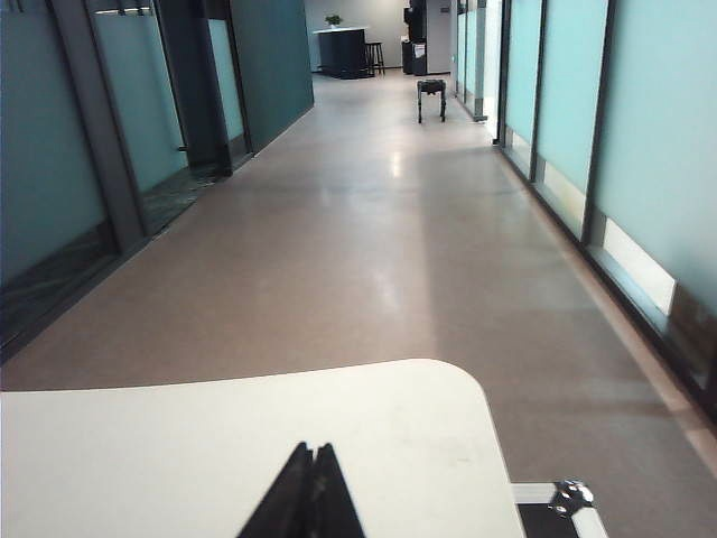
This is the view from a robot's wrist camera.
- Guess how far pixel (176, 91) is from the lens.
- 9.6 feet
- Which lies at a shorter distance from the camera: pixel (64, 70) or pixel (639, 367)?
- Pixel (639, 367)
- In this picture, how far from the camera is pixel (573, 90)?
- 7.4 feet
- From this vantage point, how far off is pixel (640, 218)?
- 5.6 feet
